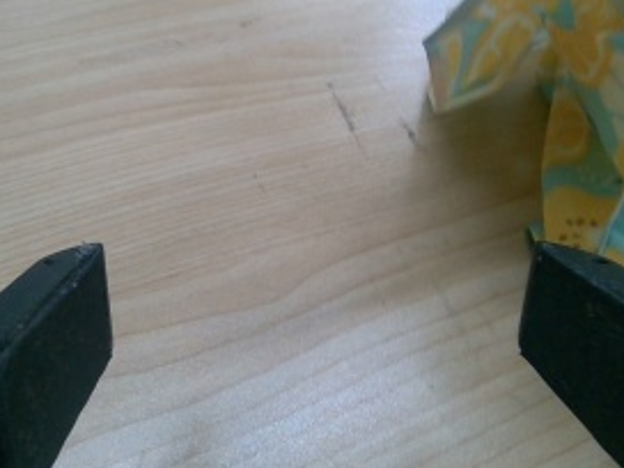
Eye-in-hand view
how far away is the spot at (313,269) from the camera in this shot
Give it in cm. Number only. 16.8
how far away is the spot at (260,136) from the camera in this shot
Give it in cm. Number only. 19.9
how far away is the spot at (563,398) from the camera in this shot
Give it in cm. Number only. 9.3
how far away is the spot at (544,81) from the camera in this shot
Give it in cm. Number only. 21.4
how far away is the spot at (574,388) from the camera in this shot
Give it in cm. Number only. 9.0
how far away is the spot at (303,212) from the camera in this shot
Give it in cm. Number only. 18.0
